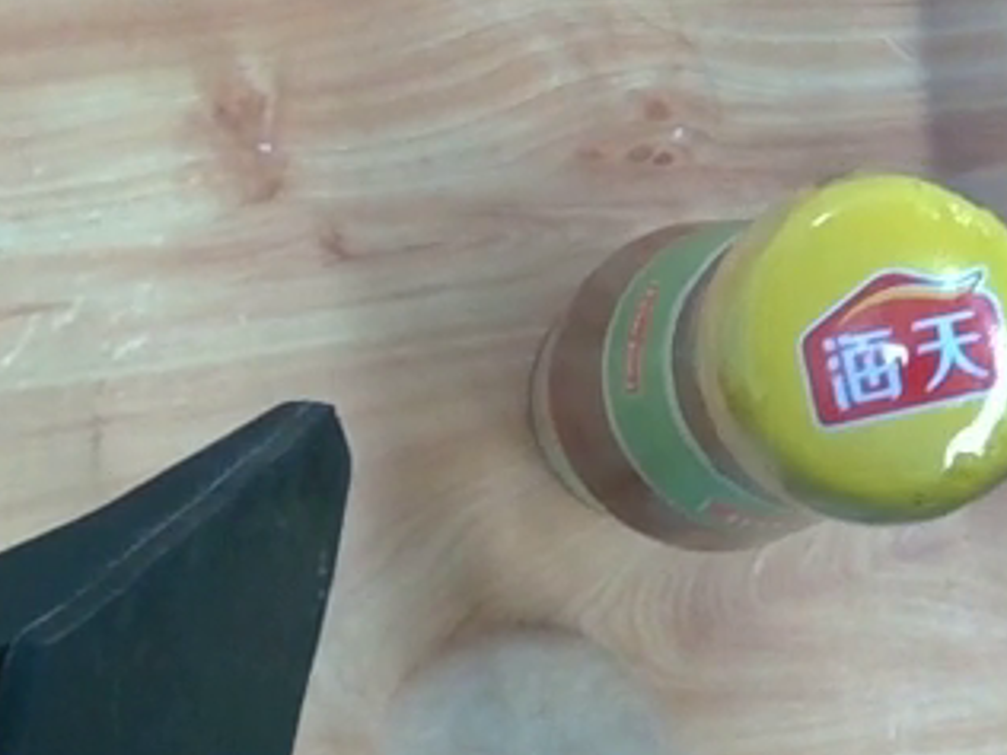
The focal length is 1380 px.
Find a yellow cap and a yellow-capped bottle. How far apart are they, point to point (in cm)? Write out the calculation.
Yellow cap: at (877, 301), depth: about 12.1 cm
Yellow-capped bottle: at (801, 355), depth: about 12.2 cm
Gap in the image plane: about 0.8 cm
Depth gap = 12.2 - 12.1 = 0.1 cm
Straight-line distance = sqrt(gap in the image plane^2 + depth gap^2) = sqrt(0.8^2 + 0.1^2) = 0.8 cm
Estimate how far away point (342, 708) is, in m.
0.293
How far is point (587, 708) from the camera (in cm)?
30.0
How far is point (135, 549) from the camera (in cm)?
10.2
